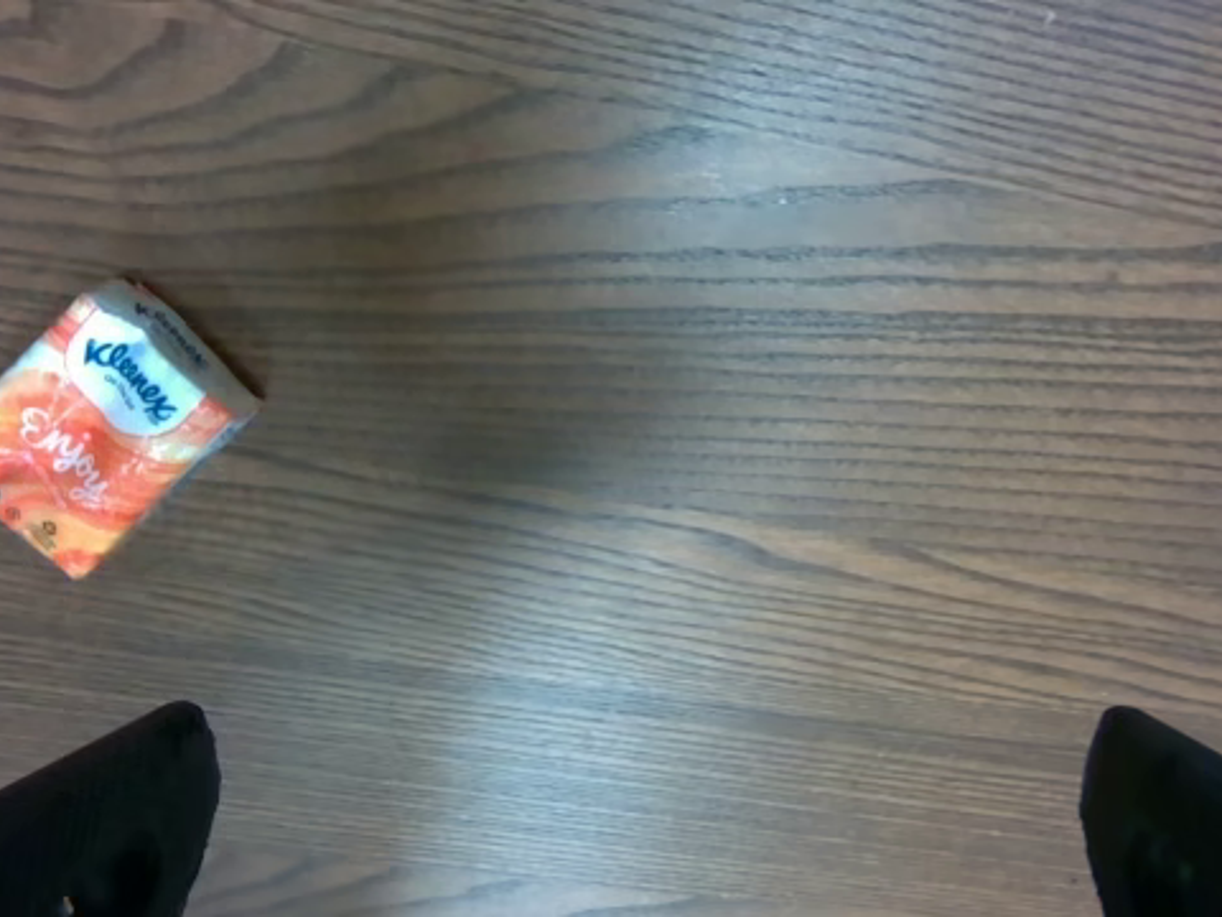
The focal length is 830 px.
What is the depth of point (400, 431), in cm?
26.5
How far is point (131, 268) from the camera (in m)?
0.24
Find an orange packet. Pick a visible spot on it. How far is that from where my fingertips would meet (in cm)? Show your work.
Where the fingertips would meet: pixel (630, 754), depth ~ 9.5 cm
Orange packet: pixel (115, 403), depth ~ 23.0 cm
Forward = object depth - fingertip depth = 23.0 - 9.5 = 13.5 cm
Right of the fingertips ~ -14.6 cm
Down from the fingertips ~ -5.0 cm
Straight-line distance = sqrt(forward**2 + right**2 + down**2) = sqrt(13.5**2 + (-14.6)**2 + (-5.0)**2) = 20.5 cm
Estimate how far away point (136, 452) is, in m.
0.23
